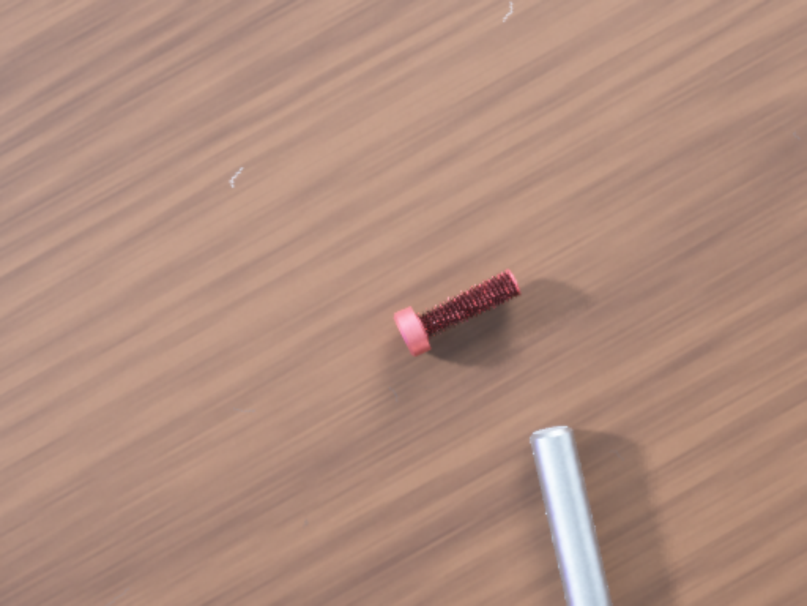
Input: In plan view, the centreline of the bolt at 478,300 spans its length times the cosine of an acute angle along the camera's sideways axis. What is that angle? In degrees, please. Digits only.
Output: 26
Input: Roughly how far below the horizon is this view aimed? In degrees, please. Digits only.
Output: 88
